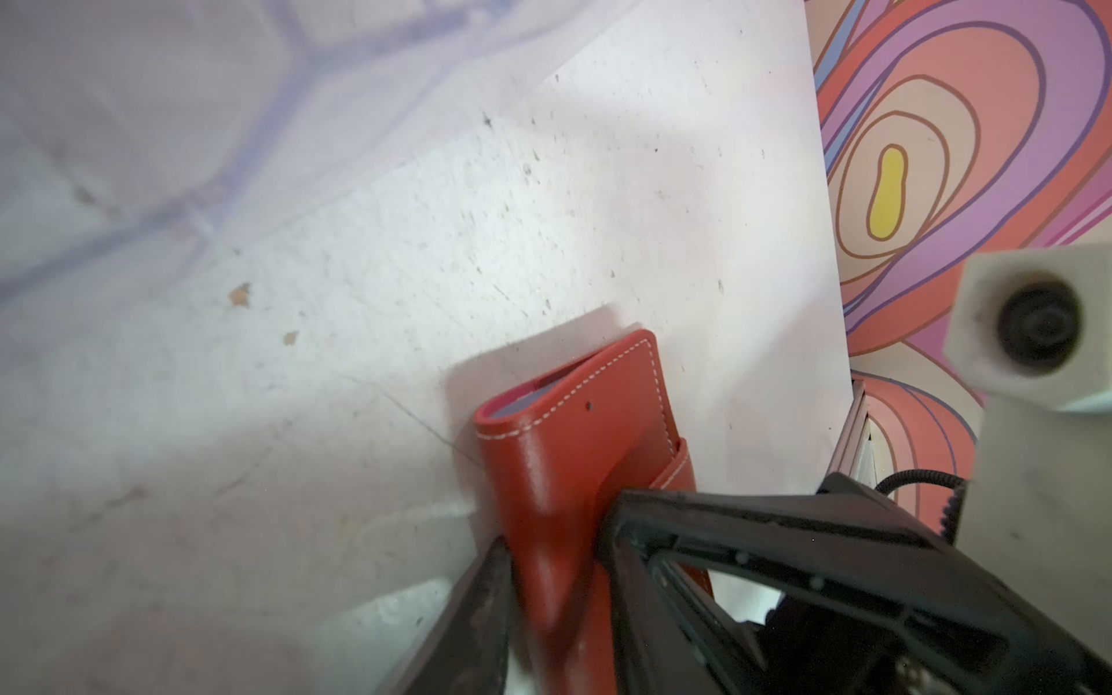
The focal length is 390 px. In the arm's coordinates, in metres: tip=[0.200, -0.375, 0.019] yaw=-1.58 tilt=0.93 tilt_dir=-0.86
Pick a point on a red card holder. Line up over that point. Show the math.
Red card holder: pixel (577, 435)
Going straight down, the gripper lands at: (557, 566)
Gap right in the picture: about 0.002 m
Gap up in the picture: about 0.030 m
Picture right, in the arm's axes = (cos(yaw), sin(yaw)) = (cos(-1.58), sin(-1.58)) = (-0.009, -1.000)
Picture up, in the arm's axes = (-sin(yaw), cos(yaw)) = (1.000, -0.009)
Move = gap right * picture right + gap up * picture up = 0.002 * (-0.009, -1.000) + 0.030 * (1.000, -0.009) = (0.030, -0.002) m
Goal = tip + move = (0.200, -0.375) + (0.030, -0.002) = (0.230, -0.377) m
Length of the move = sqrt(0.030^2 + (-0.002)^2) = 0.030 m
Already lined up (within 0.02 m)? 0.030 >= 0.02, so no
